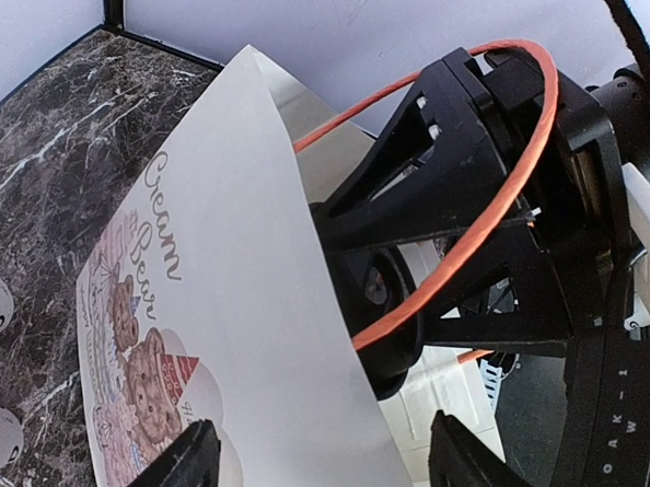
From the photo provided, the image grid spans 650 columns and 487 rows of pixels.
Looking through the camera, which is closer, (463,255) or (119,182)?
(463,255)

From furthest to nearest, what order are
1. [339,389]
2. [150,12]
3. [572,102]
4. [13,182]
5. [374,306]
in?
[150,12], [13,182], [374,306], [339,389], [572,102]

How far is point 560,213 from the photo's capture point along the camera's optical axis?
98 mm

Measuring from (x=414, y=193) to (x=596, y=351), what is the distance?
5.9cm

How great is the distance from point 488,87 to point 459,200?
0.039m

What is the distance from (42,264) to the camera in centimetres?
33.5

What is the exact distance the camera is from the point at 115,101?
46.4cm

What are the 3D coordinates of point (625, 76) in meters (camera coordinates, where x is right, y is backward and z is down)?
(0.105, -0.092, -0.057)

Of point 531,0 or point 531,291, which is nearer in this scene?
point 531,291

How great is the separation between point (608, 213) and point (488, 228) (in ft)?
0.134

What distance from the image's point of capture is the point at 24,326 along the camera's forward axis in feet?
0.985

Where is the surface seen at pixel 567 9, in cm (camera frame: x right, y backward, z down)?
(32.3, -35.7, -30.8)

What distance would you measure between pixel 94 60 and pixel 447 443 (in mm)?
679

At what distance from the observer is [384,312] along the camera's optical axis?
14.7 centimetres

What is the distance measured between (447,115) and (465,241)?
34 mm

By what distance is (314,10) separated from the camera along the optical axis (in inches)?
19.40

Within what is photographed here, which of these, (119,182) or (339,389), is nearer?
(339,389)

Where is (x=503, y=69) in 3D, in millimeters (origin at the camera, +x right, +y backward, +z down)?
(54, -95, -52)

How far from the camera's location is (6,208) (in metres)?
0.344

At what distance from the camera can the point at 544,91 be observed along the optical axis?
0.080 metres

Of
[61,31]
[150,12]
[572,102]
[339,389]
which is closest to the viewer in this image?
[572,102]

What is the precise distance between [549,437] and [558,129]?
0.535 metres

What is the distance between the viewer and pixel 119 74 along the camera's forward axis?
489 mm
